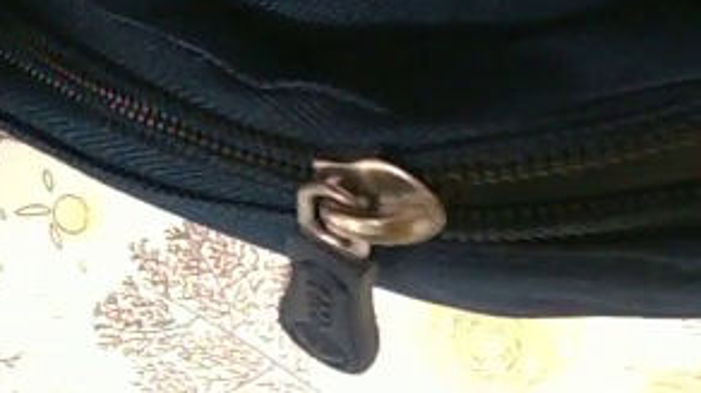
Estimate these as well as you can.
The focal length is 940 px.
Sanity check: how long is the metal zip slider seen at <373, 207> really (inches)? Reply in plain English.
Physically, the metal zip slider seen at <373, 207> is about 0.6in in length.
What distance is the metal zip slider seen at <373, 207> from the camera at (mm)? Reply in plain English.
The metal zip slider seen at <373, 207> lies at roughly 103mm from the camera.
